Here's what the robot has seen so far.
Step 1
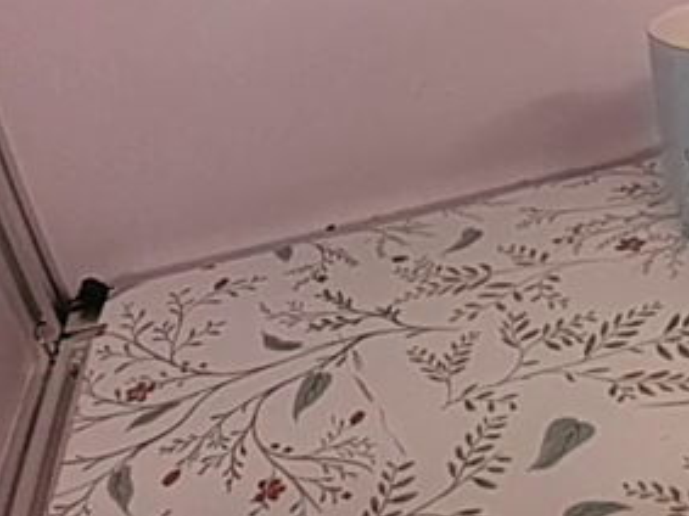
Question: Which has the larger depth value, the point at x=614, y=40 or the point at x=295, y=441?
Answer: point at x=614, y=40

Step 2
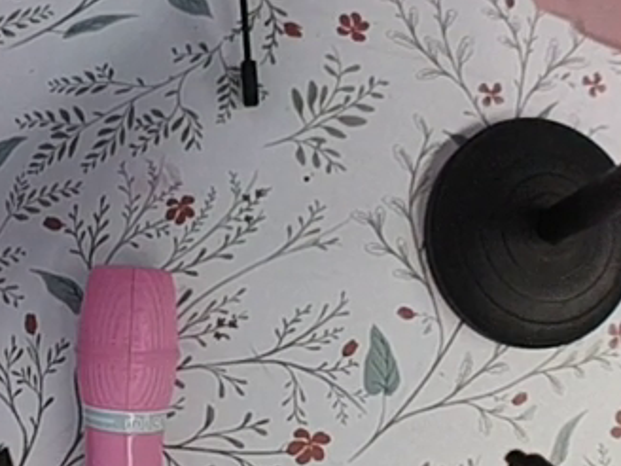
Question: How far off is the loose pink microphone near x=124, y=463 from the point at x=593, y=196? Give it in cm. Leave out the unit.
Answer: 21.7

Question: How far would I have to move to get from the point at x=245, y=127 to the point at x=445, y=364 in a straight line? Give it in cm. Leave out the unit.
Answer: 14.9

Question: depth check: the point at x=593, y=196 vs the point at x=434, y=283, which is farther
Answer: point at x=434, y=283

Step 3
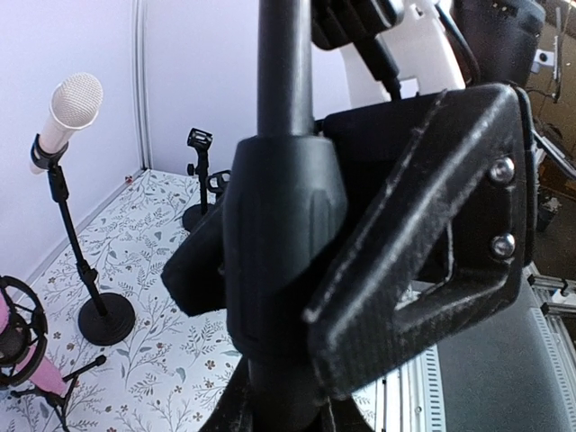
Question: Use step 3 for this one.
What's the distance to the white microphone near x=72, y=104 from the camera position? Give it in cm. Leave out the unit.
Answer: 20.4

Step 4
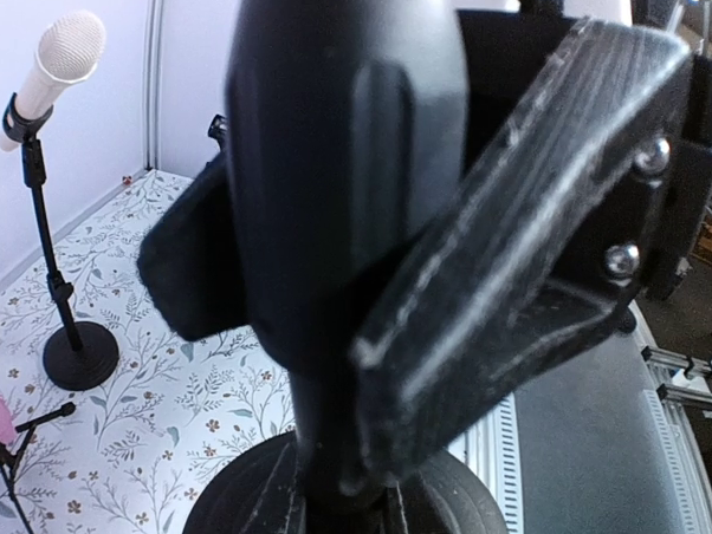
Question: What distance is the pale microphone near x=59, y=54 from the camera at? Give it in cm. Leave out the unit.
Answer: 18.5

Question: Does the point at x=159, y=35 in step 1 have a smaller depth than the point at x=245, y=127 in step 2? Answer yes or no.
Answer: no

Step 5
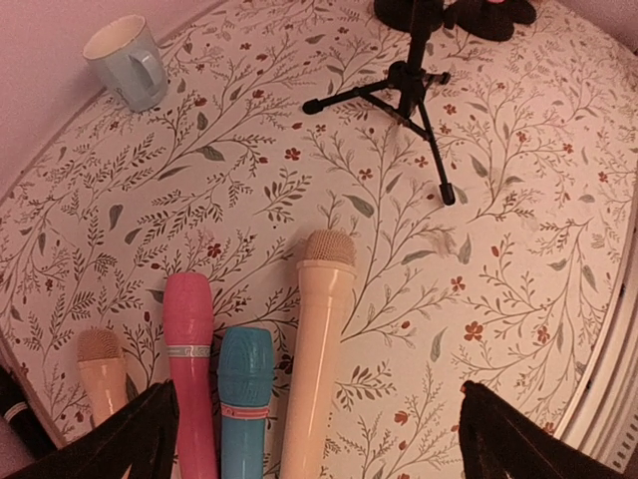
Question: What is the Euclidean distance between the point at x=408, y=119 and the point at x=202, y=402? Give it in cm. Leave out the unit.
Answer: 33.3

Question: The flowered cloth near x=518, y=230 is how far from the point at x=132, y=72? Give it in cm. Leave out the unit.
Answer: 45.2

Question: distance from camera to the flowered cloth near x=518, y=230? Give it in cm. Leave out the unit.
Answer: 30.7

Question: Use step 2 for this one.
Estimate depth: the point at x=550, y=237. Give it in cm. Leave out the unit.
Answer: 28.6

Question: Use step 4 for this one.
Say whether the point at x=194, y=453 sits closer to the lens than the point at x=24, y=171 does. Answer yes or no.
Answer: no

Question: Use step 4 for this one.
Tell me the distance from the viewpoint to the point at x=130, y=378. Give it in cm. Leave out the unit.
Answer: 45.5

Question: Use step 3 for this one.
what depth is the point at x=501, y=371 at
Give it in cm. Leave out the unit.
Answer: 45.9

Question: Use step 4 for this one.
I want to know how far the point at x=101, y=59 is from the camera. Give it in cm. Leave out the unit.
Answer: 60.2

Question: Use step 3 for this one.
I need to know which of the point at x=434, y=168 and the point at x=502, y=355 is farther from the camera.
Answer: point at x=502, y=355

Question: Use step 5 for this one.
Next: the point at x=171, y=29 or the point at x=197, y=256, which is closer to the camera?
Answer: point at x=197, y=256

